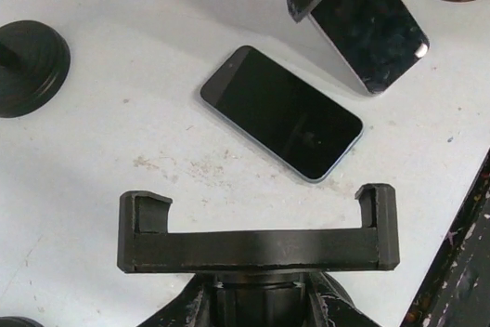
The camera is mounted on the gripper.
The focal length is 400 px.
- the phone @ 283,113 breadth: 7.0 centimetres
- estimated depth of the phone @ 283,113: 35.5 centimetres
